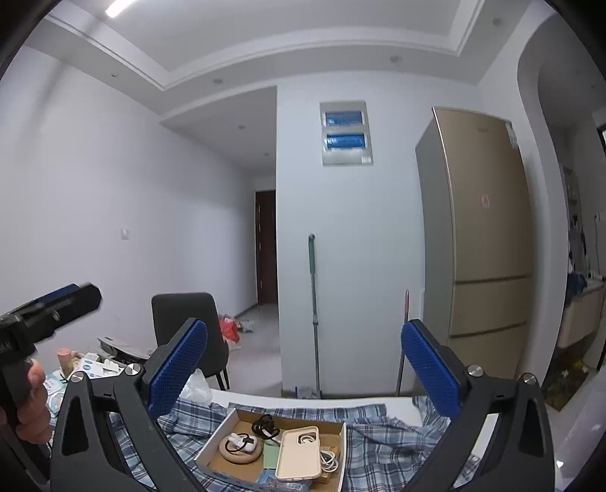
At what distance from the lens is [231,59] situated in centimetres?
122.5

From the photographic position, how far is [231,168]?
3378mm

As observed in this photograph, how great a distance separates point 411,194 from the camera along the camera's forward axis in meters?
1.317

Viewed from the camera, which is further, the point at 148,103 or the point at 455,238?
the point at 148,103

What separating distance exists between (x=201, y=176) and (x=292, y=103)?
65.26 inches

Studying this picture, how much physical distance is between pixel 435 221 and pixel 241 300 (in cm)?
326.1

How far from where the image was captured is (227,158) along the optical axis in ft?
10.519

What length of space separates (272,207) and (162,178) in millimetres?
2467

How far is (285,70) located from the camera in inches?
54.59

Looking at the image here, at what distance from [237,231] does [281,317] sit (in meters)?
2.446

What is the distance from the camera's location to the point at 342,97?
138.4 centimetres

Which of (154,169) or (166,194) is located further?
(166,194)

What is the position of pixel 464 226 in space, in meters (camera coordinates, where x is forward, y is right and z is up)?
(0.815, 0.698, 0.113)

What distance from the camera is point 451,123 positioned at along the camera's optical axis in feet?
2.612

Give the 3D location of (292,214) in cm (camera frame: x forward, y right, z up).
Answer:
(147.8, -5.7, 24.4)

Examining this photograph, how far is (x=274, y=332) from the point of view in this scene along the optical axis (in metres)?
2.968

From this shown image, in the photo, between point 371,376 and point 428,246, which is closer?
point 428,246
